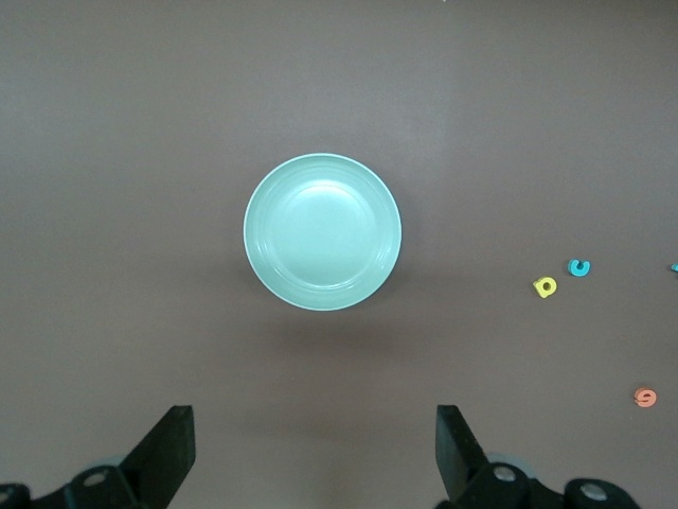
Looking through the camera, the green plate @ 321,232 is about 53.3 centimetres away.
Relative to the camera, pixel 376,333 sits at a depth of 56.0 centimetres.
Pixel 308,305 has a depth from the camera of 53.0 centimetres.
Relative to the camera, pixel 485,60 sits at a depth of 50.0 centimetres.
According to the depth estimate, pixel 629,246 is 53.5 centimetres from the camera.
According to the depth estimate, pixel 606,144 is 51.4 centimetres from the camera.
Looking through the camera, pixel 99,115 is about 51.8 centimetres away.
